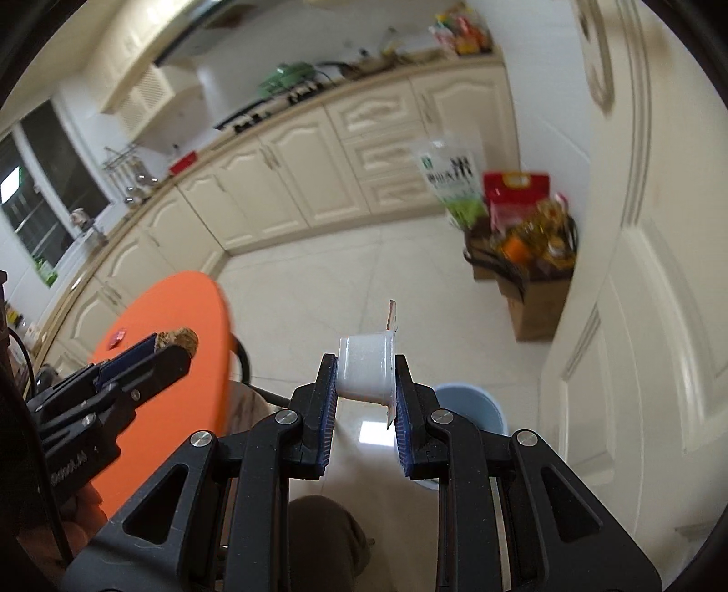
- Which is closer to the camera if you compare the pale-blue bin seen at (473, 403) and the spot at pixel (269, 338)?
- the pale-blue bin seen at (473, 403)
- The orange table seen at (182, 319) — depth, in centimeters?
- 33.4cm
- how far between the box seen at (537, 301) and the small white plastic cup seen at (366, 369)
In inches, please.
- 30.6in
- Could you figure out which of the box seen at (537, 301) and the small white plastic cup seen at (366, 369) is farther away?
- the box
